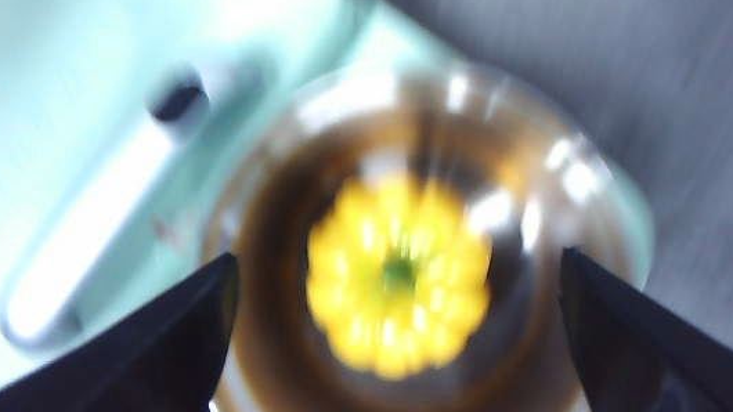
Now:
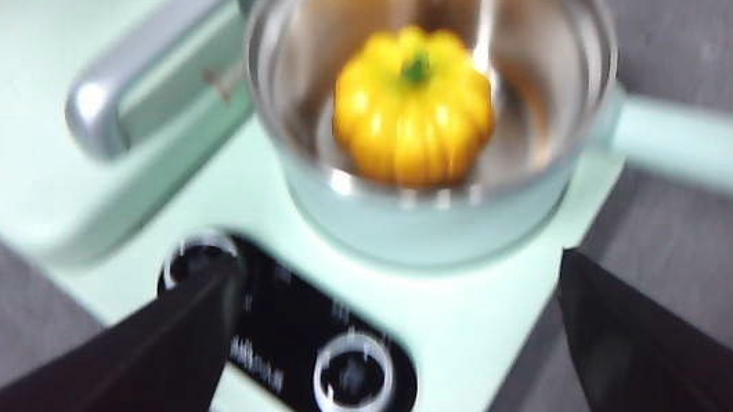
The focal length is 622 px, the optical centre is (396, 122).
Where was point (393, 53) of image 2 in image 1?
[373, 235]
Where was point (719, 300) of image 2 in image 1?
hidden
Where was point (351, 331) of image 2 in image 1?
out of view
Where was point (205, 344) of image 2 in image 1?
on the gripper
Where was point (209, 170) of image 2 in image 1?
hidden
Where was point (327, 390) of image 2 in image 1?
out of view
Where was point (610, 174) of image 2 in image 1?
hidden
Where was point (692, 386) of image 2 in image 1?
on the gripper
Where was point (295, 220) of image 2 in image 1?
hidden
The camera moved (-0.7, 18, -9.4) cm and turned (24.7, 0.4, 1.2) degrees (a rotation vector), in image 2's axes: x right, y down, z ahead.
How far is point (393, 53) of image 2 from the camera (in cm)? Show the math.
Same point in image 1: (373, 235)
Lens distortion: small
With the camera's turn undone = (373, 235) rotated by (-24.7, -0.4, -1.2) degrees = (370, 558)
Parallax in y = 558 - 53 = 505 px
Pixels from centre = 558 - 122 = 436 px
Depth = (focal length * move down - pixels from centre * move ahead) / parallax = (622 * 18 - 436 * (-9.4)) / 505 = (11196 - (-4098.4)) / 505 = 15294.4 / 505 = 30.3 cm
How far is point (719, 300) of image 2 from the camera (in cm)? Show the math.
Same point in image 1: hidden, so can't triangulate
Estimated depth ~ 33.9 cm
